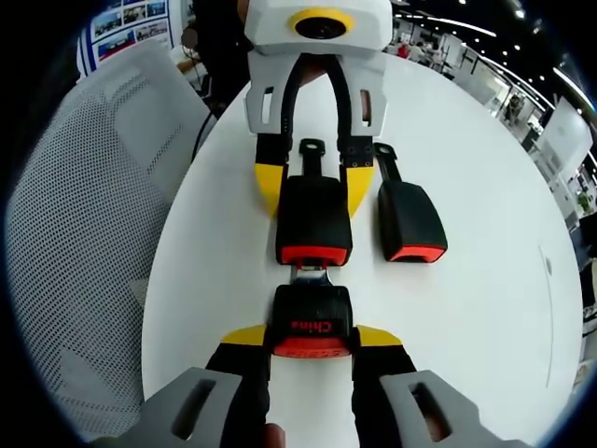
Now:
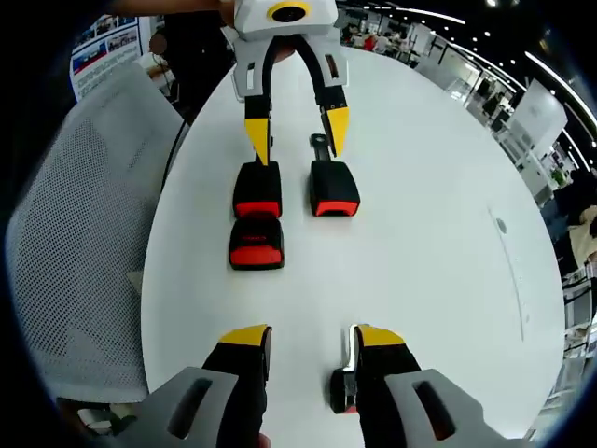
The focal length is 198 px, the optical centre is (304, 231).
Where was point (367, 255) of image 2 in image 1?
[439, 313]
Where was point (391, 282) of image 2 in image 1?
[457, 344]
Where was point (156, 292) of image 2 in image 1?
[163, 339]
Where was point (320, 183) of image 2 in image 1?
[397, 217]
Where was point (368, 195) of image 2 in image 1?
hidden
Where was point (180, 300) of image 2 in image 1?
[196, 357]
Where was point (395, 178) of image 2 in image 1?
[466, 211]
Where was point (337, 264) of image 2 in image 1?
[408, 327]
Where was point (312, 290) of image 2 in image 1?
hidden
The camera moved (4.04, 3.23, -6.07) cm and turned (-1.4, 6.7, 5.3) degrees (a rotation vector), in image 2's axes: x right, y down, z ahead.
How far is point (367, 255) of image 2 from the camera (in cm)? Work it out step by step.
Same point in image 1: (439, 313)
Lens distortion: too large to triangulate
Depth by eye: about 21.1 cm
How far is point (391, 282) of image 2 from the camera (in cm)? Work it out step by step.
Same point in image 1: (457, 344)
Lens distortion: too large to triangulate
Depth by eye: about 19.9 cm
